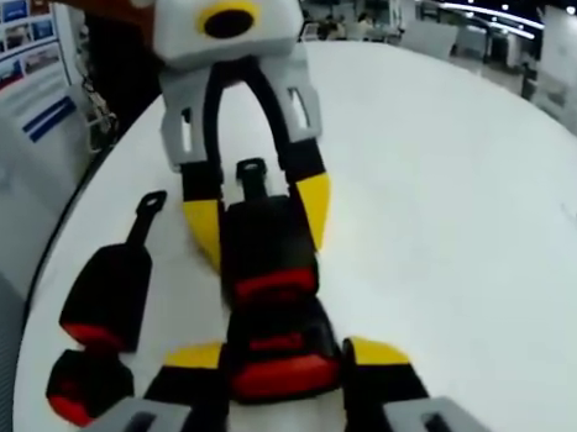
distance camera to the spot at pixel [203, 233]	0.148 m
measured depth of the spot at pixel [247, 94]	0.471 m
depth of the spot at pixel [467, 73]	0.768 m
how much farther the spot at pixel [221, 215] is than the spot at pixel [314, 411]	0.057 m
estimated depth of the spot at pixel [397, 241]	0.178 m
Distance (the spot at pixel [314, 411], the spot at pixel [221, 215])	0.124 m
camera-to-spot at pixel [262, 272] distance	0.128 m
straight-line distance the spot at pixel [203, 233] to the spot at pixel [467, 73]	1.177 m
